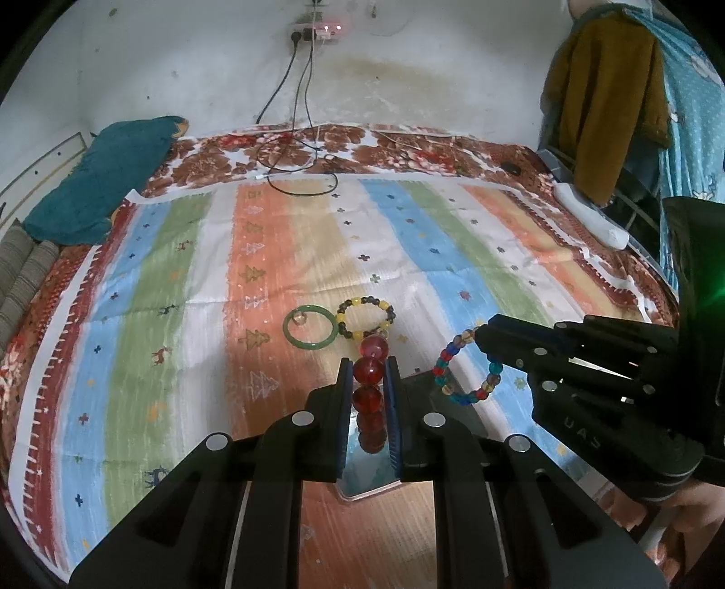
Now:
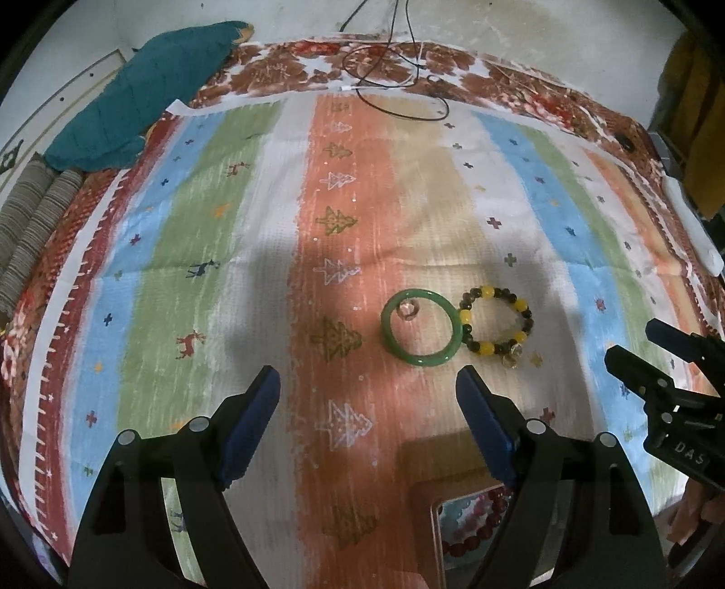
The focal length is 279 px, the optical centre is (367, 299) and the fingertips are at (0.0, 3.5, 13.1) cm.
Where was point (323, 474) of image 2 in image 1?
[249, 415]
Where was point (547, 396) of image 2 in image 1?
[417, 361]
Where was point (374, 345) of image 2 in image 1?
[278, 340]
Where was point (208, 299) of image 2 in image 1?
[172, 326]
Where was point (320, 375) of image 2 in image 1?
[244, 359]
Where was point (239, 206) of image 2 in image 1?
[188, 270]
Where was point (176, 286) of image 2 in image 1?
[150, 322]
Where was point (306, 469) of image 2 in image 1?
[238, 413]
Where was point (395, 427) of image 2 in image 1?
[294, 384]
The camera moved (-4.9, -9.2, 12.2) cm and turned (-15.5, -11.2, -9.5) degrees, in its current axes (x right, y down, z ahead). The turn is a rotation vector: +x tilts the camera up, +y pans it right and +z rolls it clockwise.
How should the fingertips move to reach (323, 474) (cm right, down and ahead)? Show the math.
Same point in image 1: (249, 415)
Lens distortion: significant, but it mostly cancels in the depth
With the camera's turn undone = (249, 415) rotated by (15.5, 11.2, 9.5) degrees = (305, 316)
Shift in y = 316 - 474 = -158 px
Pixels from centre = 316 - 299 = 17 px
Depth = (focal length * move down - pixels from centre * move ahead) / shift = (279 * (-9.2) - 17 * 12.2) / (-158) = (-2566.8 - 207.4) / (-158) = -2774.2 / (-158) = 17.6 cm
Right of the camera ~ -3.2 cm
Down from the camera ~ 13.0 cm
Offset = (right, down, depth) - fingertips = (-3.2, 13.0, 17.6) - (0.0, 3.5, 13.1) = (-3.2, 9.5, 4.5) cm
Between the fingers? no
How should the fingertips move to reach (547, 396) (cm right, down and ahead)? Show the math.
Same point in image 1: (417, 361)
Lens distortion: too large to triangulate
Estimated depth ~ 21.3 cm
Right of the camera ~ 17.1 cm
Down from the camera ~ 9.3 cm
Offset = (right, down, depth) - fingertips = (17.1, 9.3, 21.3) - (0.0, 3.5, 13.1) = (17.1, 5.8, 8.2) cm
Between the fingers? no
